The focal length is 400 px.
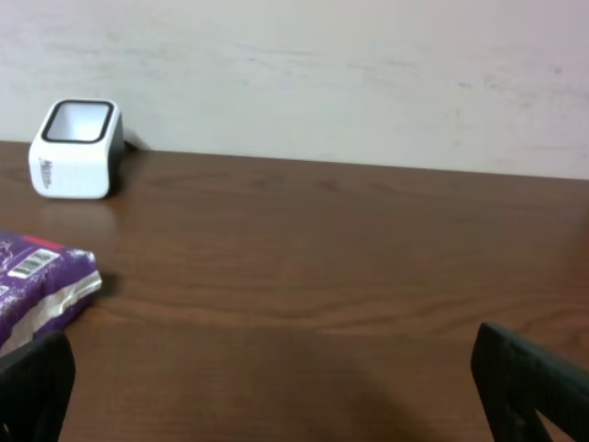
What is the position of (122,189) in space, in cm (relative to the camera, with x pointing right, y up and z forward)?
(-21.5, 3.9, 47.9)

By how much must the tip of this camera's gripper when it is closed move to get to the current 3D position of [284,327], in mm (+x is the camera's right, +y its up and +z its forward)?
(-2, -50, 225)

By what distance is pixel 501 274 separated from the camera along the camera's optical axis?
41.2cm

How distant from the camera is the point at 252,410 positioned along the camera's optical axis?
255 millimetres

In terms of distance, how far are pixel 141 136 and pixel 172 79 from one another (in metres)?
0.100

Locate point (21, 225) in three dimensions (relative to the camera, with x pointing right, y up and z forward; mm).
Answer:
(-288, -5, 397)

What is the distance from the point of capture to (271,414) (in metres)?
0.254

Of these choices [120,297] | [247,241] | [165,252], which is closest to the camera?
[120,297]

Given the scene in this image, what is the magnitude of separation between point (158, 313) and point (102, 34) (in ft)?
1.312

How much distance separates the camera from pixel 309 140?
59.3 cm

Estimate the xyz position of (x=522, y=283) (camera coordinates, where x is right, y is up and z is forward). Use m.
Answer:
(0.221, -0.060, 0.404)

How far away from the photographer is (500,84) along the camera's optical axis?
566 millimetres

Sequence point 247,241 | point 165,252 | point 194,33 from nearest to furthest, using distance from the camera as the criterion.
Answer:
point 165,252 → point 247,241 → point 194,33

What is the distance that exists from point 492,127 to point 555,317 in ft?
1.067

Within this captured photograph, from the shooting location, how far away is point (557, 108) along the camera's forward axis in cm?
58.7

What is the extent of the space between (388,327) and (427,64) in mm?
381

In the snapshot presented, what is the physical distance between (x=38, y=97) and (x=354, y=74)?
44.7 centimetres

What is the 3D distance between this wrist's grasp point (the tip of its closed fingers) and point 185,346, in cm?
21.8

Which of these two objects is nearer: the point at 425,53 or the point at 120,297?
the point at 120,297

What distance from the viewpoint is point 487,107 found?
581mm

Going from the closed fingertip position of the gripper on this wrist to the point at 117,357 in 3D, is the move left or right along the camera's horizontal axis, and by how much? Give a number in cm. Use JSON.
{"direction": "left", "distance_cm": 12.0}

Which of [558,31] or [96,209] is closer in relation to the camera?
[96,209]

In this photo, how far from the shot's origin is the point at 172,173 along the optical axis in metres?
0.532

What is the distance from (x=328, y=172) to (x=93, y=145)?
31.1 centimetres

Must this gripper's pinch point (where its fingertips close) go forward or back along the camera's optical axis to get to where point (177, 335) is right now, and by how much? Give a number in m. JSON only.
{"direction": "forward", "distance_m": 0.205}

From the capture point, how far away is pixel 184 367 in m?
0.276

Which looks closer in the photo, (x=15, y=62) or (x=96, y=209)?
(x=96, y=209)
